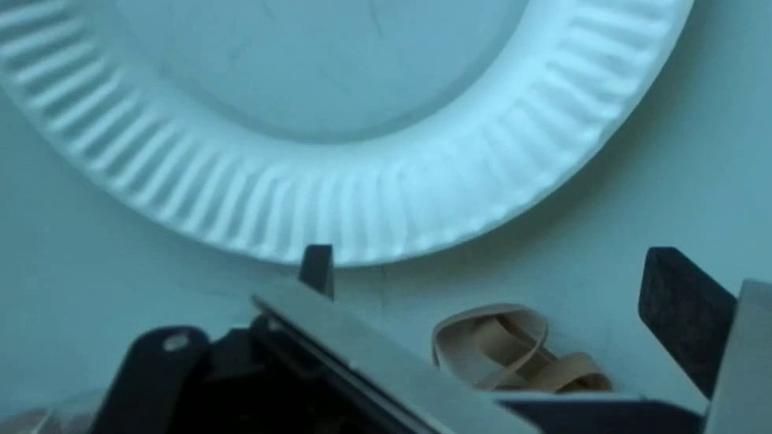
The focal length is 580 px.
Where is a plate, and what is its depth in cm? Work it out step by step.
Location: (324, 70)
Endpoints: (0, 81), (651, 81)
Size in pixels = 651 - 0 = 651 px
Real size: about 20.3 cm
Distance from the camera = focal length * real size / size in pixels = 580 * 20.3 / 651 = 18.1 cm
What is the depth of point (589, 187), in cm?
20.4
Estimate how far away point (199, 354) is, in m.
0.10
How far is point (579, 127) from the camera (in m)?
0.18
